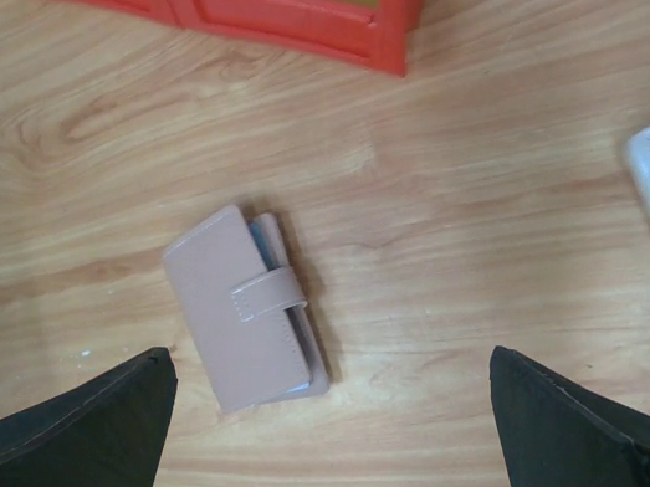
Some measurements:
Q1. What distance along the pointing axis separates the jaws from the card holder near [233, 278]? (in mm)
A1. 113mm

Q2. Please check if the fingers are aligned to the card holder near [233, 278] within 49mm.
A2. no

